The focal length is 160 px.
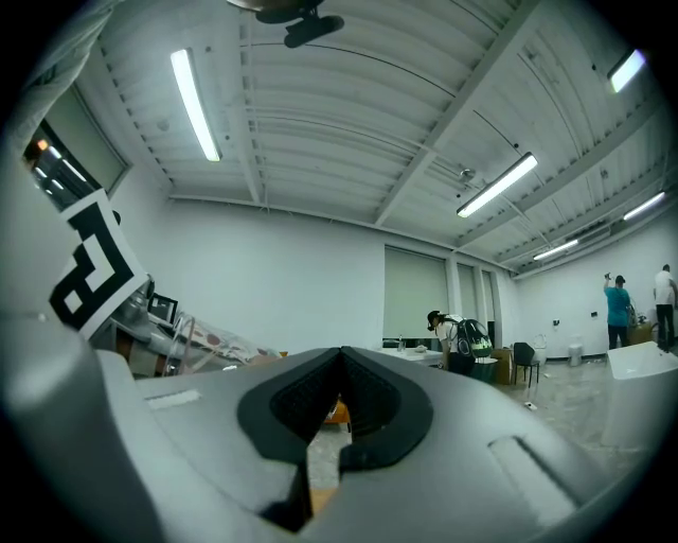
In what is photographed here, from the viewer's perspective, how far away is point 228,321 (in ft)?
5.796

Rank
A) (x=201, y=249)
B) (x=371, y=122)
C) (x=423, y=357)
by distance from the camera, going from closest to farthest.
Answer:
(x=371, y=122) < (x=423, y=357) < (x=201, y=249)

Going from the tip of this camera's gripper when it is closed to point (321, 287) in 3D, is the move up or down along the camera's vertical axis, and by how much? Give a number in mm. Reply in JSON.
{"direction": "down", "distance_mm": 213}

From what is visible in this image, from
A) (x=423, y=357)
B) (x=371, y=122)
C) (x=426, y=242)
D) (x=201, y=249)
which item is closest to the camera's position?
(x=371, y=122)

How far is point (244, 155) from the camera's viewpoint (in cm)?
139.2

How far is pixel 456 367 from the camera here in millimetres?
1290

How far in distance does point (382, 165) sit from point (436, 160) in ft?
2.058

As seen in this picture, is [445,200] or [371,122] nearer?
[371,122]

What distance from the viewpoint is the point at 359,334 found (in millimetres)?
2100

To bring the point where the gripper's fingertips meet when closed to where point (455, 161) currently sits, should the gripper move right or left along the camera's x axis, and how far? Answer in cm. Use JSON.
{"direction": "right", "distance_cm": 112.7}

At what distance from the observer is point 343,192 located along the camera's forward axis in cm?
215.5

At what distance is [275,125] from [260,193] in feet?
3.464

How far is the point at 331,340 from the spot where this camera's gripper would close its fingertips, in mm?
2092

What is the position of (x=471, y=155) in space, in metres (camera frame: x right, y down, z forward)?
(1.432, -1.243, 1.232)

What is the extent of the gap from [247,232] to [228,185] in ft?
2.838

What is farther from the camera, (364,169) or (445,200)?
(445,200)

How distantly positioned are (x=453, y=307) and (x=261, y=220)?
3.727m

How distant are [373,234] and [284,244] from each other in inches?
57.48

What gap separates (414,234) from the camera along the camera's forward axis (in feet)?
8.589

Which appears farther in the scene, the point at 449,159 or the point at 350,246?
the point at 350,246

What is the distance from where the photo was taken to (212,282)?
6.104 ft

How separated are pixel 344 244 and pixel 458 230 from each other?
2163 mm

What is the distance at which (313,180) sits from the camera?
6.516 feet

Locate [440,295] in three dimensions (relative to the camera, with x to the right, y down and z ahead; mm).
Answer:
(1900, 513, 2766)

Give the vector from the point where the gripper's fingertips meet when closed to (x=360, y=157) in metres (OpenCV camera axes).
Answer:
(0.227, -1.315, 1.486)

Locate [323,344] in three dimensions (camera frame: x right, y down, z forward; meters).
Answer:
(-0.230, 0.983, 1.959)

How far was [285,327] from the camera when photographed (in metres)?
1.922
